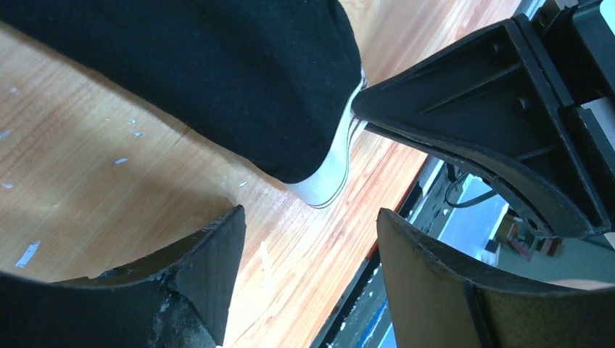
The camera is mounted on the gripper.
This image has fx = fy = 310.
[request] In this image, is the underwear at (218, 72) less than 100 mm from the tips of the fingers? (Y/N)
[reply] Y
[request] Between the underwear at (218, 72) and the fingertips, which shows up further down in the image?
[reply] the fingertips
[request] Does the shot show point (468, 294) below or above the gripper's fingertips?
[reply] below
